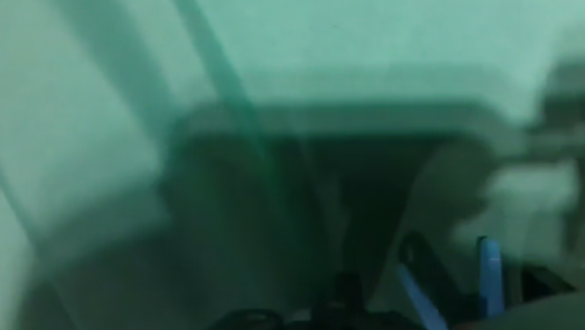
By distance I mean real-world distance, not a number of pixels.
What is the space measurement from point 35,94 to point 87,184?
0.100 feet

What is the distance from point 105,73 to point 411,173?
0.312ft

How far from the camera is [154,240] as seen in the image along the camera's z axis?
21.7 cm

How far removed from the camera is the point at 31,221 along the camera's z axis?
0.715 ft

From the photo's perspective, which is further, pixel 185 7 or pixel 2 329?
pixel 2 329

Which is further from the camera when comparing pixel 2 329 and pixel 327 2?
pixel 2 329

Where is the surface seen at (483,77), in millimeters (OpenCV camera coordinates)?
(56, -26, 204)

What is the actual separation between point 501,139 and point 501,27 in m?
0.033

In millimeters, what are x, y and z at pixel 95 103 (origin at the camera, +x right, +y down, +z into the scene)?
(-58, -18, 209)

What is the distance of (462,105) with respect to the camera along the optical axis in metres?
0.205

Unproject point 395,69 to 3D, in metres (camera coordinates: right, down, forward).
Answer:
(0.031, -0.028, 0.205)

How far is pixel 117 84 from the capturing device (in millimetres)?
208

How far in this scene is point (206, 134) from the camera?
0.210 meters

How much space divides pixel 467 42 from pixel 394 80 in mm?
24

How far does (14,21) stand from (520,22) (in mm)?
147

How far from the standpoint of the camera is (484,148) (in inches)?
8.16

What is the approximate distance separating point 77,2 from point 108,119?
1.36 inches

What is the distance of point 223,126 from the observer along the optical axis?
0.687 ft

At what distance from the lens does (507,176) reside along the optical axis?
0.682ft

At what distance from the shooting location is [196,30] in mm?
205
